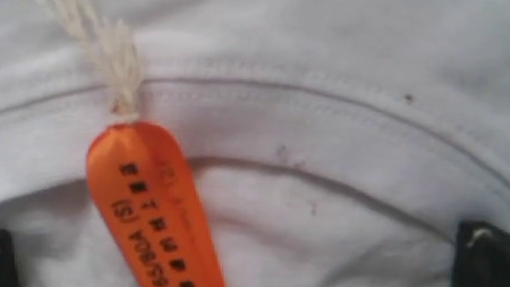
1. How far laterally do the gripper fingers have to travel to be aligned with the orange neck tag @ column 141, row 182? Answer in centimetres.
1.8 cm left
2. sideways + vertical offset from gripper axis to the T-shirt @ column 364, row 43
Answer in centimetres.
2.5 cm right; 4.7 cm up
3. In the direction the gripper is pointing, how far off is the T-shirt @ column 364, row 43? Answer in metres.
0.007 m
